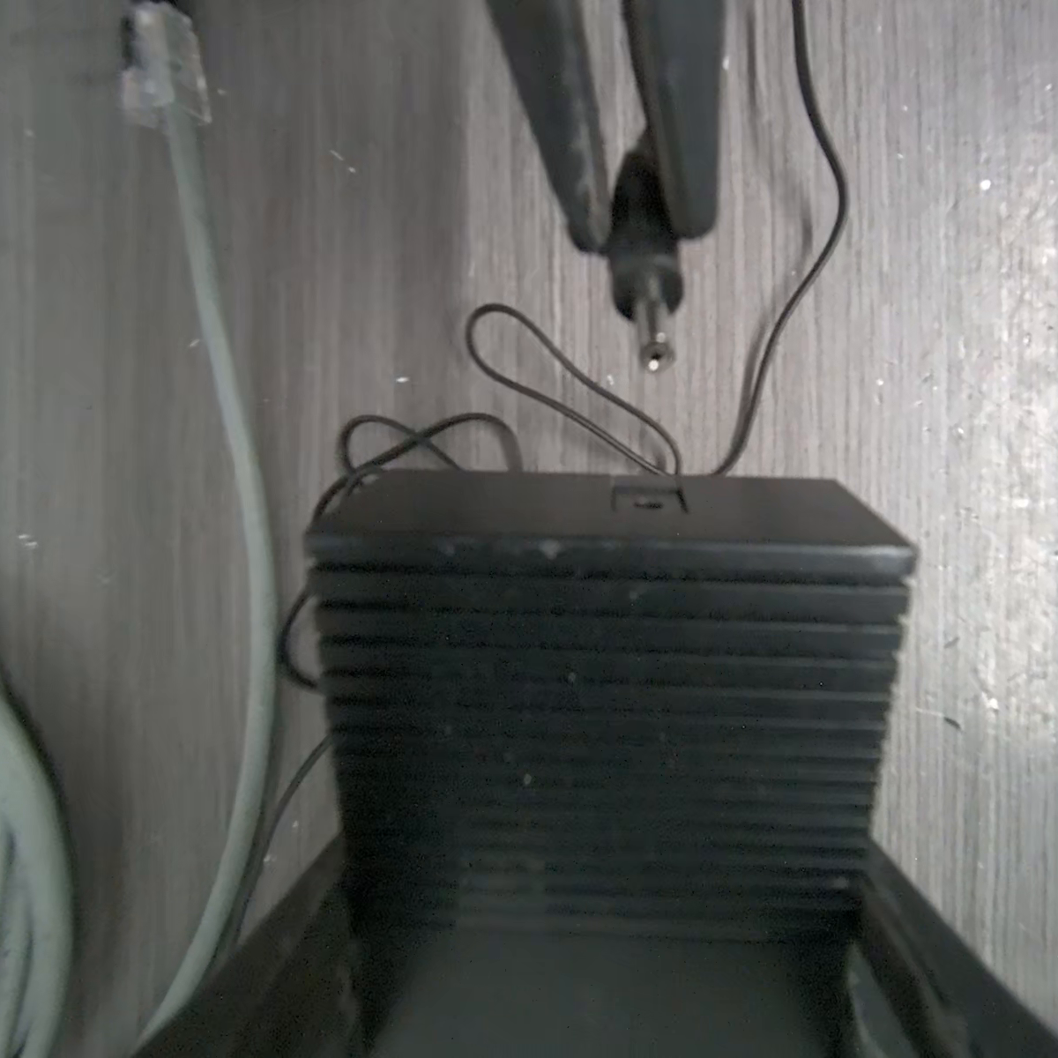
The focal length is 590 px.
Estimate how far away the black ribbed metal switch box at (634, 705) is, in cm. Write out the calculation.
Actual size ≈ 6.4 cm
Edges: (326, 698), (886, 711)
Size in the image = √((886 - 326)² + (711 - 698)²) = 560 px
Distance from the camera = focal length · actual size / size in the image = 590 · 6.4 / 560 = 6.7 cm
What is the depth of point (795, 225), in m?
0.147
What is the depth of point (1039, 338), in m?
0.140
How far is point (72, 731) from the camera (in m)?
0.173
